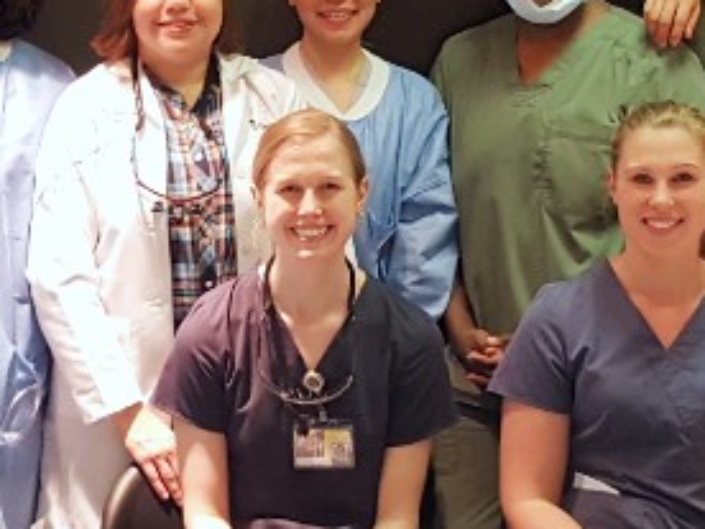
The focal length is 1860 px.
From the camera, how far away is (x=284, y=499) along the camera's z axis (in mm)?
2792

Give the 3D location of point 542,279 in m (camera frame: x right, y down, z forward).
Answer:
(0.33, 0.03, 3.28)

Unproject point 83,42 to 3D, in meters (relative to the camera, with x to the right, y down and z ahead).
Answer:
(-0.53, -0.44, 3.67)

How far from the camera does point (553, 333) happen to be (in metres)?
2.77

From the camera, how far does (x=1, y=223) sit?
128 inches

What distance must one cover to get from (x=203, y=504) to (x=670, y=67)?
3.86 ft

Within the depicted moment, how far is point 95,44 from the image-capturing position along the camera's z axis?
3.25m

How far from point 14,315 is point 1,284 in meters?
0.06

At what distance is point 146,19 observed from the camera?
10.4 ft

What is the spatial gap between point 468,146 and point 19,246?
0.81 m

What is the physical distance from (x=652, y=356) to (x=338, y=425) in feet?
1.54

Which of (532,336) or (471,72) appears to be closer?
(532,336)

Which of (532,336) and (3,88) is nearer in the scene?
(532,336)

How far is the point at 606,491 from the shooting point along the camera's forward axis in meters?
2.75

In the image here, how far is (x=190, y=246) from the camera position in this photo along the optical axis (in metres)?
3.18

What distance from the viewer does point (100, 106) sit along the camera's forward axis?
320 centimetres

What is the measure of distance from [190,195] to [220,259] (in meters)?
0.12

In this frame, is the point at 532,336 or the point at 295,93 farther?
the point at 295,93

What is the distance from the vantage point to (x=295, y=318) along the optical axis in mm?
2806

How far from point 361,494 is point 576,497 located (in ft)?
1.04

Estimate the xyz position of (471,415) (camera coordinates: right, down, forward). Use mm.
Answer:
(208, 262, 3296)
